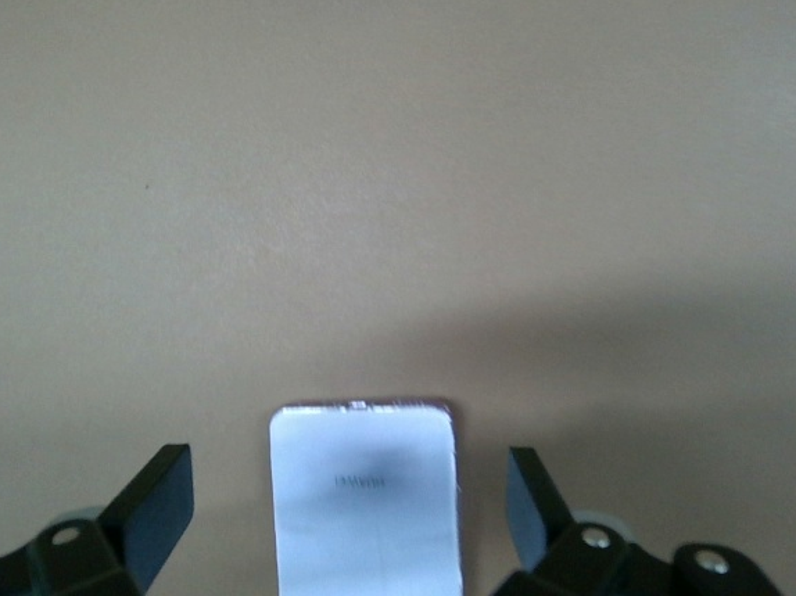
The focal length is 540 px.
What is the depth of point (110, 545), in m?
0.110
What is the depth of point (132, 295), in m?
0.241
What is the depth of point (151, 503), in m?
0.124
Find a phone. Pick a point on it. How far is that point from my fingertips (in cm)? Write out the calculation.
Where the fingertips would meet: pixel (355, 460), depth ≈ 16.4 cm
Phone: pixel (364, 470), depth ≈ 21.0 cm
Forward = object depth - fingertip depth = 21.0 - 16.4 = 4.6 cm
Right of the fingertips ≈ 0.0 cm
Down from the fingertips ≈ 2.1 cm
Total distance = √(forward² + right² + down²) = √(4.6² + 0.0² + 2.1²) = 5.1 cm
